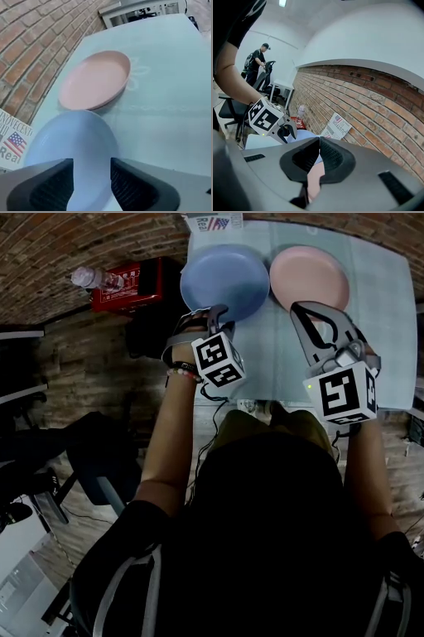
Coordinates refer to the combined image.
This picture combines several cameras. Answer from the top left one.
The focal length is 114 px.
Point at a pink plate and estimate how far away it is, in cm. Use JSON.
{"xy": [96, 81], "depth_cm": 41.7}
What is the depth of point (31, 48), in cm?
47.9
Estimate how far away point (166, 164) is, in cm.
18.5
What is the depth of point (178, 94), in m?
0.249
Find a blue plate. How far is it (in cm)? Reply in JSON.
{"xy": [78, 139], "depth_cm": 29.5}
